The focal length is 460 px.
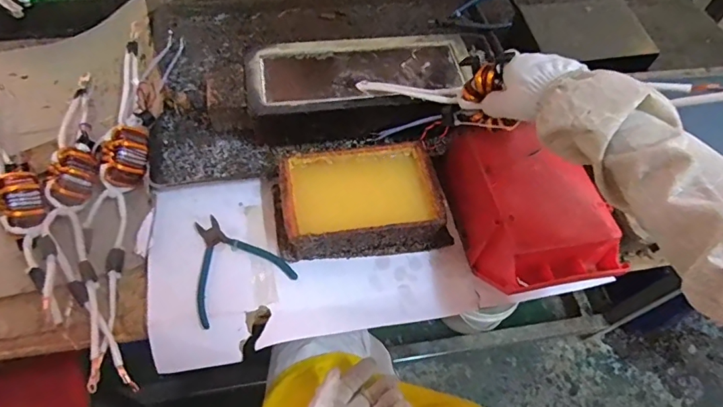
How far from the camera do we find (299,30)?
2.746ft

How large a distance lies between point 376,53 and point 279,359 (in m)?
0.473

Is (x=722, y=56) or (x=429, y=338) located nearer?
(x=722, y=56)

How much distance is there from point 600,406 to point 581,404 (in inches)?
2.31

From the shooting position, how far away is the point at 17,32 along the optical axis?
0.785 m

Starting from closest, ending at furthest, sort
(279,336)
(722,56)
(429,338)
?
(279,336) < (722,56) < (429,338)

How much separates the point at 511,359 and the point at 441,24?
0.979m

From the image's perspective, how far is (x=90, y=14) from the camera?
31.80 inches

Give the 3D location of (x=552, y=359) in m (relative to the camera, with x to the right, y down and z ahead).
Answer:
(0.567, 0.463, 1.365)

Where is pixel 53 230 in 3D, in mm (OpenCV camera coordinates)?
(-391, 35, 584)

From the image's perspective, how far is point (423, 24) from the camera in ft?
2.885

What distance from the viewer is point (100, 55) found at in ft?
2.592

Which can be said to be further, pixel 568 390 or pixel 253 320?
pixel 568 390

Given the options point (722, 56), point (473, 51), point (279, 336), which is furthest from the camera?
point (722, 56)

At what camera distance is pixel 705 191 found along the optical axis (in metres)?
0.333

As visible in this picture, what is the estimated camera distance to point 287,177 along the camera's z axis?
59.7 centimetres

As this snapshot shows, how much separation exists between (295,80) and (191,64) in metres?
0.228

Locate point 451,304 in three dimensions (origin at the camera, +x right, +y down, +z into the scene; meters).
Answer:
(0.113, 0.128, 0.582)

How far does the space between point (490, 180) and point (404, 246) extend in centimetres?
14.5

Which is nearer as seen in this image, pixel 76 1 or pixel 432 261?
pixel 432 261

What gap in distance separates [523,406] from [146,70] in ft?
4.067

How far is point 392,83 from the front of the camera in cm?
67.2

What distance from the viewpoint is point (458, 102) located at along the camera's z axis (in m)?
0.585
